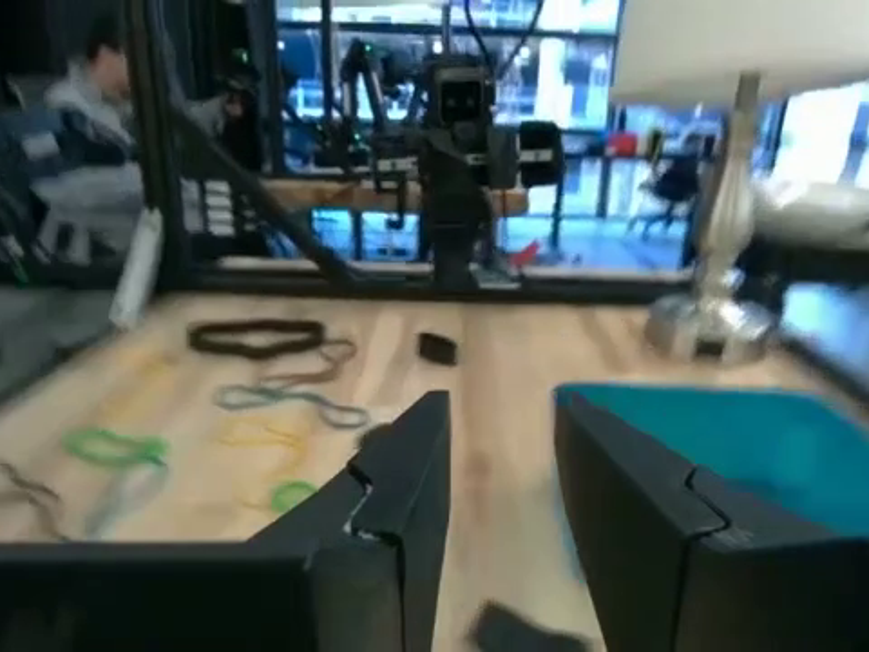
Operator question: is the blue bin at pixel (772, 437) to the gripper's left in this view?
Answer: Nope
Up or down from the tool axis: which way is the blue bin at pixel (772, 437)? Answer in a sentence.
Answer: For pointing at the blue bin at pixel (772, 437), the required vertical shift in the gripper's frame is down.
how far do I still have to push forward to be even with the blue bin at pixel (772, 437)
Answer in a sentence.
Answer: The along-axis distance from the fingertips to the blue bin at pixel (772, 437) works out to 255 mm.
